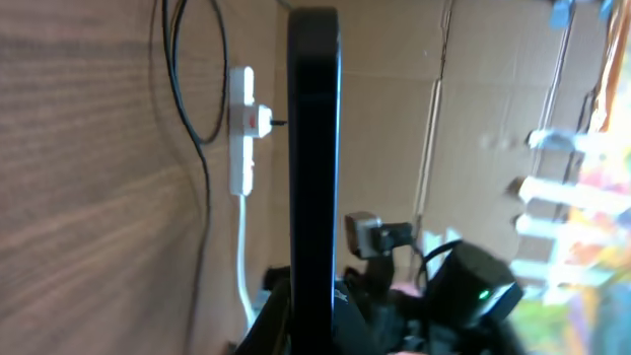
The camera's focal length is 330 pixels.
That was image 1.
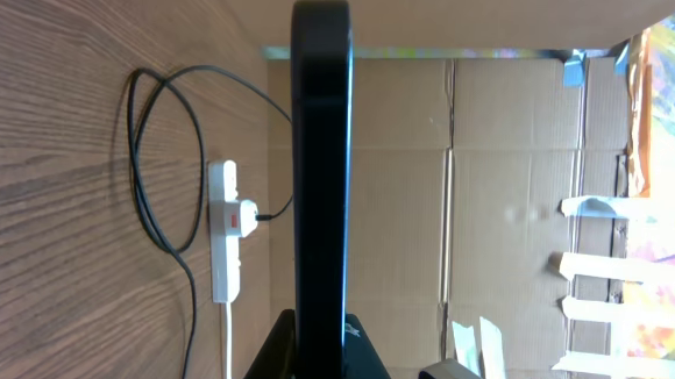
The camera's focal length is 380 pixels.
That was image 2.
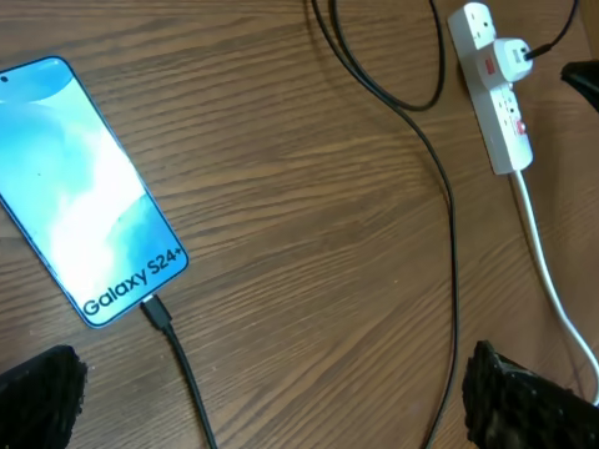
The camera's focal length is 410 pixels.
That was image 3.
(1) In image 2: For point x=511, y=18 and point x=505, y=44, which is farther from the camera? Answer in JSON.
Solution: {"estimate": "point x=505, y=44"}
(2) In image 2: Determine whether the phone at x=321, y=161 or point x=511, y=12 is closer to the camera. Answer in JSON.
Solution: {"estimate": "phone at x=321, y=161"}
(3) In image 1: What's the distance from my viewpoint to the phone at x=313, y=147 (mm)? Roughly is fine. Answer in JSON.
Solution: {"estimate_mm": 60}
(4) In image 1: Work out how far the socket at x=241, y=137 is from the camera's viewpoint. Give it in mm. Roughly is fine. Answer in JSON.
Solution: {"estimate_mm": 520}
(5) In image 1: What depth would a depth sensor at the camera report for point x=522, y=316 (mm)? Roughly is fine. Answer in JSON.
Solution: {"estimate_mm": 1030}
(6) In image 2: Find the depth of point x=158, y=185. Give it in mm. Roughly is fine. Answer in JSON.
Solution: {"estimate_mm": 384}
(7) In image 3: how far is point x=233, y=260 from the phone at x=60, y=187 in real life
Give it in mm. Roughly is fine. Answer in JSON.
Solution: {"estimate_mm": 125}
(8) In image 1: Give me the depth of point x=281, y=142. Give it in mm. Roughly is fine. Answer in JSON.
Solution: {"estimate_mm": 931}
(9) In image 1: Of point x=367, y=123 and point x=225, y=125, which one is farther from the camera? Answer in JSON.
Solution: {"estimate": "point x=367, y=123"}
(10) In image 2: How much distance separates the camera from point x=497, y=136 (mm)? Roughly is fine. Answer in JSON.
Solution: {"estimate_mm": 916}
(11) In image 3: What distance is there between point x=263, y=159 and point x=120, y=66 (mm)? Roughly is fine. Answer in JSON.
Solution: {"estimate_mm": 123}
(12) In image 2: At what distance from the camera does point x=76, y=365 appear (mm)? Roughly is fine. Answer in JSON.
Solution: {"estimate_mm": 262}
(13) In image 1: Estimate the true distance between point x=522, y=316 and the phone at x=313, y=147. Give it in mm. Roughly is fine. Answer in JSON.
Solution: {"estimate_mm": 1255}
